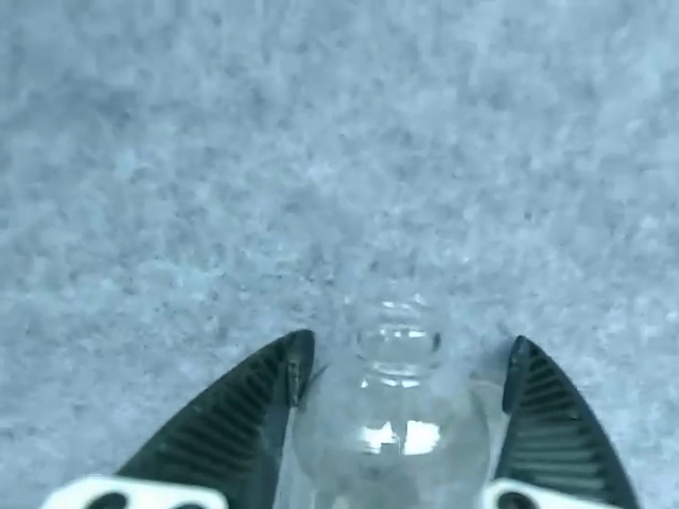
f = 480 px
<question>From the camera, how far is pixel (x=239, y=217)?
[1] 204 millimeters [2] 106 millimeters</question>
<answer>2</answer>
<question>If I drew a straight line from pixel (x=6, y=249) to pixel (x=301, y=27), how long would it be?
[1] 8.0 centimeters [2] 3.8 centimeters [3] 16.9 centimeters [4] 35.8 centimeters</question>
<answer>1</answer>
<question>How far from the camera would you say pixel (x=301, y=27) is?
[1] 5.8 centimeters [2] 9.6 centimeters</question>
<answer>2</answer>
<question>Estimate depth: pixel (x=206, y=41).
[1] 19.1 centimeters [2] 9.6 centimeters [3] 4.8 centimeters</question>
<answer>2</answer>
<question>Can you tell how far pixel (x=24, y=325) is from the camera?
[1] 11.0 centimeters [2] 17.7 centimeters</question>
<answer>1</answer>
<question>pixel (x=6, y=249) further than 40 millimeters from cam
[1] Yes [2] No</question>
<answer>1</answer>
